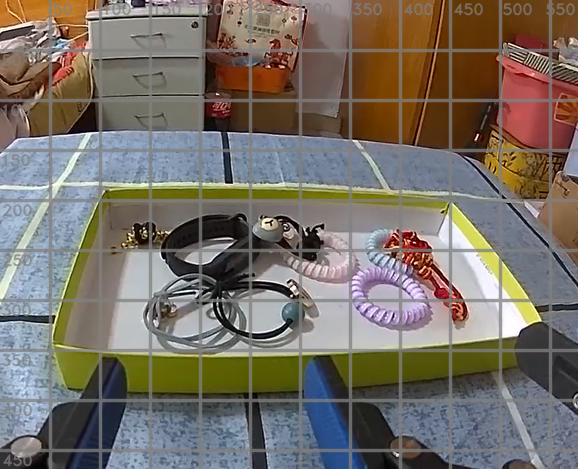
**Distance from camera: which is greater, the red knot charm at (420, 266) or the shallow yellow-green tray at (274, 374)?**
The red knot charm

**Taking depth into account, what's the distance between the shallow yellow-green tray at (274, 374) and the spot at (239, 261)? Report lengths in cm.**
About 9.5 cm

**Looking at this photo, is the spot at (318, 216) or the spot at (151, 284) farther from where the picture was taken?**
The spot at (318, 216)

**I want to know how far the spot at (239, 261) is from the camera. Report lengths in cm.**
About 26.5 cm

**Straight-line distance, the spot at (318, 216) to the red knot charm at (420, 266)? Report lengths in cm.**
About 8.7 cm

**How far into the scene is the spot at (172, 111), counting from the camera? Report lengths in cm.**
About 137.1 cm

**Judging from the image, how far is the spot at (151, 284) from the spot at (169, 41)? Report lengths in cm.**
About 120.3 cm

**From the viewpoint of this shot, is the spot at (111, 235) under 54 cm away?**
Yes

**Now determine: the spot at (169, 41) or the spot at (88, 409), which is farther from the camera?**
The spot at (169, 41)

